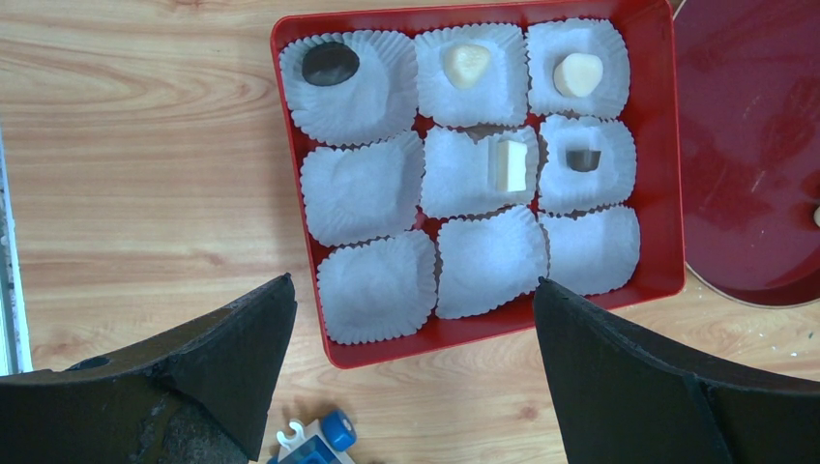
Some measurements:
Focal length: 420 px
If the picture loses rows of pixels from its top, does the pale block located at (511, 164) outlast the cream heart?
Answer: yes
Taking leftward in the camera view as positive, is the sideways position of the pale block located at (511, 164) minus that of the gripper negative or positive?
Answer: negative
